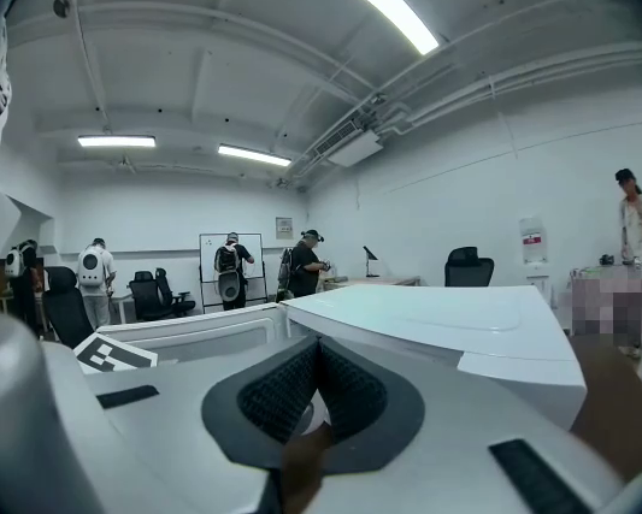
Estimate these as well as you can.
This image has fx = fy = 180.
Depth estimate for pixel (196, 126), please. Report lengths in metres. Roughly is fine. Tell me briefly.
The camera sees pixel (196, 126) at a depth of 2.14 metres.
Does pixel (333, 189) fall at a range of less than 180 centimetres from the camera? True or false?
False
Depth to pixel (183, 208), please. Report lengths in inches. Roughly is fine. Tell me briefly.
Along the camera's viewing axis, pixel (183, 208) is 123 inches out.
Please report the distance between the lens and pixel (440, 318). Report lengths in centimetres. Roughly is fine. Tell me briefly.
Along the camera's viewing axis, pixel (440, 318) is 20 centimetres out.
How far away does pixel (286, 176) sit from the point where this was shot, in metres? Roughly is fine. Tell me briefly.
The z-distance from the camera to pixel (286, 176) is 3.97 metres.
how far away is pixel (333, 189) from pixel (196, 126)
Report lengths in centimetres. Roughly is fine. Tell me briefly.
Going straight from pixel (196, 126) to pixel (333, 189) covers 285 centimetres.
